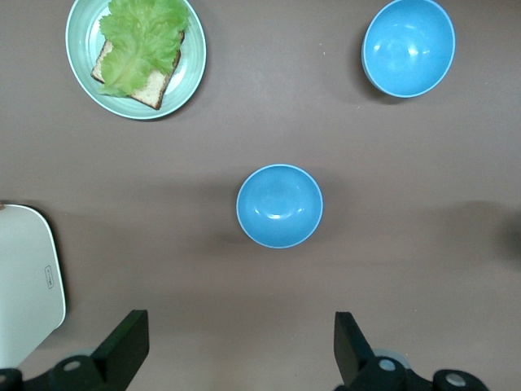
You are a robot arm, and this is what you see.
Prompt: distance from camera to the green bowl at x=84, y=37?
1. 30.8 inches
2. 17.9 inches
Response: 2

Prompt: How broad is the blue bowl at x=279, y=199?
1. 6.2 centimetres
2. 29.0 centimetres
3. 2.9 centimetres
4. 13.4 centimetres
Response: 4

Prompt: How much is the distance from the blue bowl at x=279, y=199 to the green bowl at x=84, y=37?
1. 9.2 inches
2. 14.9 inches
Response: 2

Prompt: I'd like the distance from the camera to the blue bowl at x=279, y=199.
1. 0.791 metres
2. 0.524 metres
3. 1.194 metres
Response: 2

